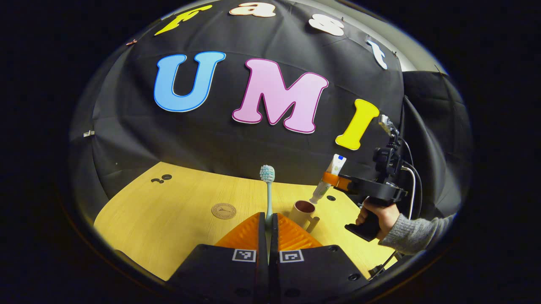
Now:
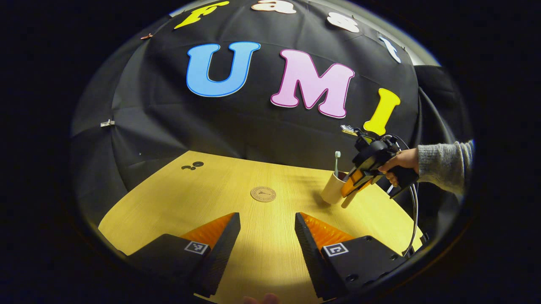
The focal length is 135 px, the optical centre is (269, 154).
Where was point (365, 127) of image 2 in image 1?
[337, 142]
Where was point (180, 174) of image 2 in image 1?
[150, 187]
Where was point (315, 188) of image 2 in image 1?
[278, 205]
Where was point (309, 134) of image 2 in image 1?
[273, 149]
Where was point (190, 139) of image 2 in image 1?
[160, 150]
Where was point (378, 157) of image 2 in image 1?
moved
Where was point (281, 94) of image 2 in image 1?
[243, 110]
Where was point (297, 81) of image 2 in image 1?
[261, 94]
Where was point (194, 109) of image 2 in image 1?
[162, 122]
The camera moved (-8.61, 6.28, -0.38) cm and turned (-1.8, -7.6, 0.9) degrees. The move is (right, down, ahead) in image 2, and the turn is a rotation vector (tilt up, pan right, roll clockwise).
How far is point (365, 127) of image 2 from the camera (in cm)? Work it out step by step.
Same point in image 1: (337, 142)
Lens distortion: too large to triangulate
Estimated depth ~ 57.2 cm
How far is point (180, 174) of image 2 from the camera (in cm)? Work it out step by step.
Same point in image 1: (150, 187)
Lens distortion: too large to triangulate
Estimated depth ~ 46.7 cm
